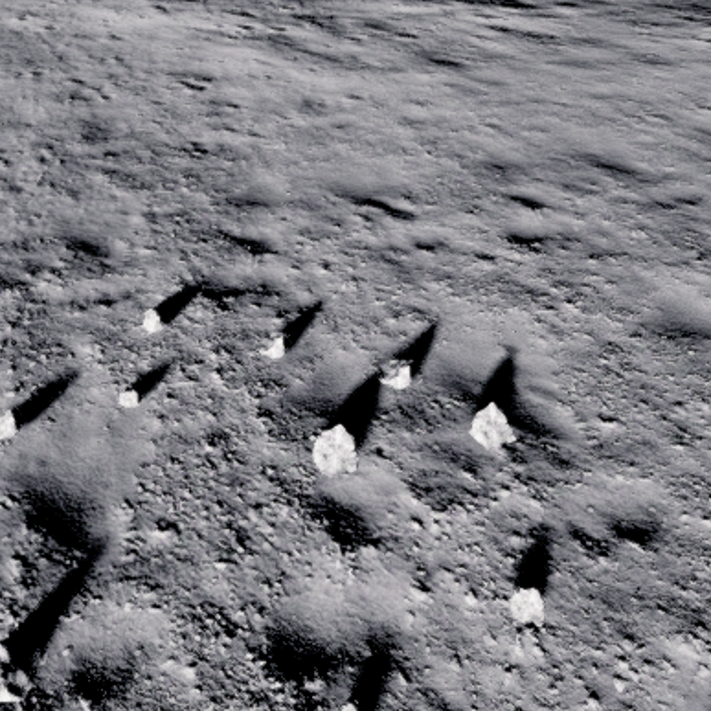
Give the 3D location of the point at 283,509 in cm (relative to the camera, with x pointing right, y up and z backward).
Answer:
(-62, -124, -513)

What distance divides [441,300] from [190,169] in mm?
4983

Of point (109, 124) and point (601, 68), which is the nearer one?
point (109, 124)

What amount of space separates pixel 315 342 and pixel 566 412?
2.61m

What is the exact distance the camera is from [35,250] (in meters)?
7.56

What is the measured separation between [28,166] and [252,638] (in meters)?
8.53

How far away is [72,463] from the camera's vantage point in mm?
5339

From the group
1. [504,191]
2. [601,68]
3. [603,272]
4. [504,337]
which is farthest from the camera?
[601,68]

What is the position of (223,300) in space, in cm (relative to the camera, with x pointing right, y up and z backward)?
(-161, 69, -698)

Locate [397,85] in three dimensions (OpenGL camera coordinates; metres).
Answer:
(0.92, 5.88, -12.11)

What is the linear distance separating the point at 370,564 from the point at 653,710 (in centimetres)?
196

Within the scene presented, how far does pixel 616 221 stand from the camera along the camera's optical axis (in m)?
8.38

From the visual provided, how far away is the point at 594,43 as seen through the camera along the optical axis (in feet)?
46.7

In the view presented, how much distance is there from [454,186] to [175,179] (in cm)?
447

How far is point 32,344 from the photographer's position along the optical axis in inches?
251

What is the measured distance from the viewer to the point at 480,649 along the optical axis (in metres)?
4.48

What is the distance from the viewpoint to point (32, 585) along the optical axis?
460cm

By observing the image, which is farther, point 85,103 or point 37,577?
point 85,103

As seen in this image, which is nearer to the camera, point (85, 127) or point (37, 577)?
point (37, 577)

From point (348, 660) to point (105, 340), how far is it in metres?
4.07

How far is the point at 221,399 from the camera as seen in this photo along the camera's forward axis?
19.4 ft

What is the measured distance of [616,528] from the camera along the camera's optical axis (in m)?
5.15

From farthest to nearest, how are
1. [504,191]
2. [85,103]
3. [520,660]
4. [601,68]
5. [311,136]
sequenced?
1. [601,68]
2. [85,103]
3. [311,136]
4. [504,191]
5. [520,660]
